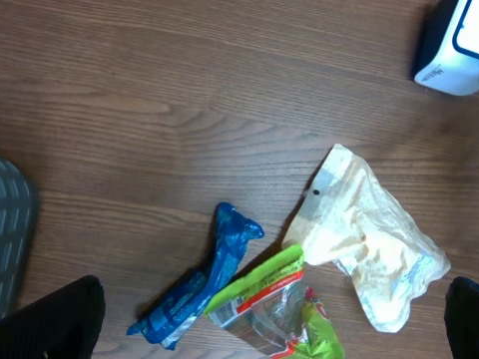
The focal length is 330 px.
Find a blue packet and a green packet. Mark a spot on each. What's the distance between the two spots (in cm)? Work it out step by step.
Blue packet: at (163, 327), depth ≈ 34.4 cm
Green packet: at (266, 308), depth ≈ 34.4 cm
Offset across the image ≈ 11.3 cm
Depth offset = 34.4 − 34.4 = 0.0 cm
Distance = √(offset across the image² + depth offset²) = √(11.3² + 0.0²) = 11.3 cm
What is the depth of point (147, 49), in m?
0.386
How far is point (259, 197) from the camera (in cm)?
40.4
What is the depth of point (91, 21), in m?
0.376
